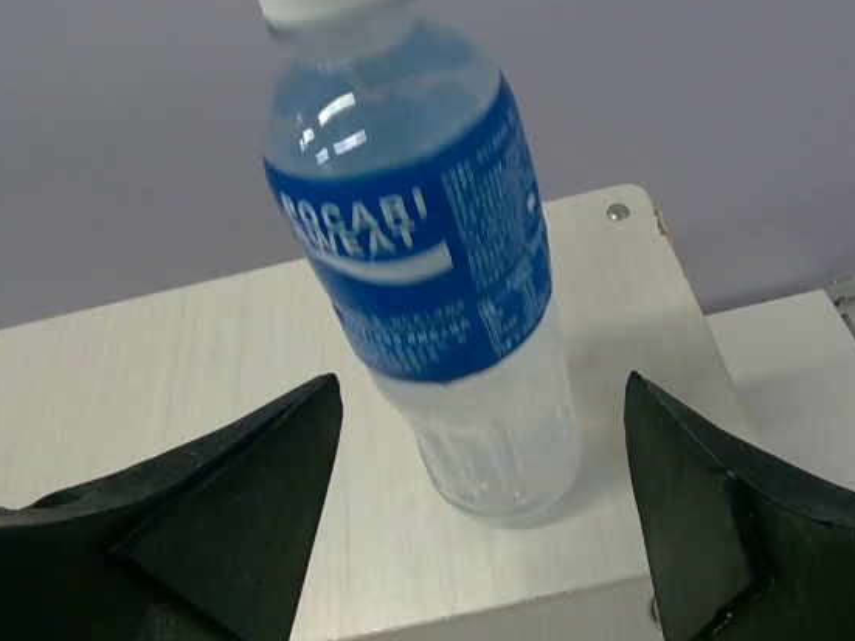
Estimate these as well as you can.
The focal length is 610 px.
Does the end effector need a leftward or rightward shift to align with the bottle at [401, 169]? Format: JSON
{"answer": "left"}
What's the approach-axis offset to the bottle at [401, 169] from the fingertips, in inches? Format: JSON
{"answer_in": 0.4}
